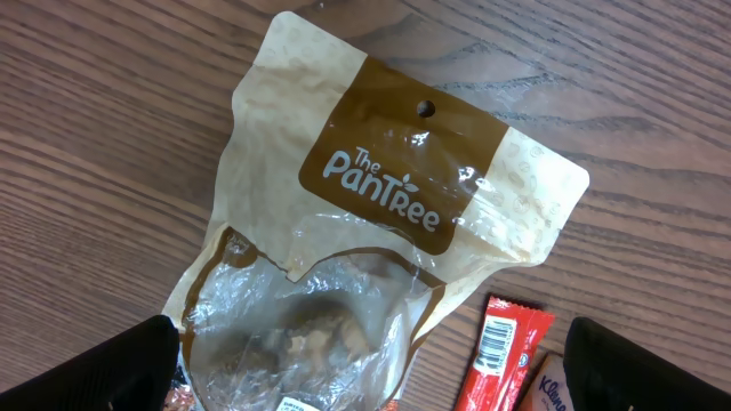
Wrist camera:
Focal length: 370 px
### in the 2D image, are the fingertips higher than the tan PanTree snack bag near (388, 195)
No.

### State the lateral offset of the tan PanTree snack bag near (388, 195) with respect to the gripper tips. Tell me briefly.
Probably 1.0 centimeters right.

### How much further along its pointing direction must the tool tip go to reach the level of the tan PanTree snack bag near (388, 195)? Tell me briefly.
About 7.0 centimeters along the axis.

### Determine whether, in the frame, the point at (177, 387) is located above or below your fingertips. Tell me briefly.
The point at (177, 387) appears below the fingertips in the frame.

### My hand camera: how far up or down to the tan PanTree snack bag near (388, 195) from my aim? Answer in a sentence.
Offset is 0.8 centimeters up.

